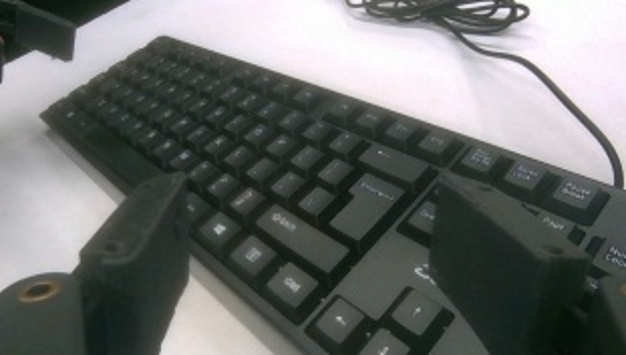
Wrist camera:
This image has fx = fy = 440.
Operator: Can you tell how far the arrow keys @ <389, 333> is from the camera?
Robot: 0.155 m.
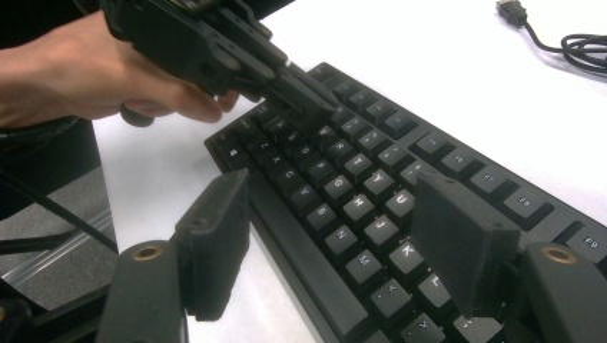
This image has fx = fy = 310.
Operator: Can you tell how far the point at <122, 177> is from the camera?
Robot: 0.282 m.
